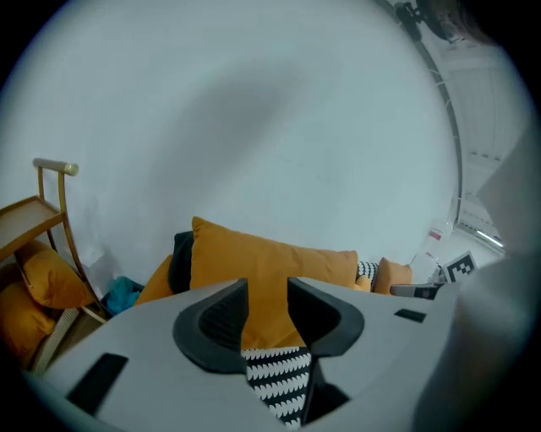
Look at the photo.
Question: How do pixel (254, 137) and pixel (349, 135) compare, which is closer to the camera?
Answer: Pixel (254, 137)

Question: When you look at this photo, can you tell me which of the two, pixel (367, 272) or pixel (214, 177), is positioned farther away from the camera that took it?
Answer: Pixel (367, 272)

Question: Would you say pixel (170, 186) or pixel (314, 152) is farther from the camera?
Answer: Pixel (314, 152)

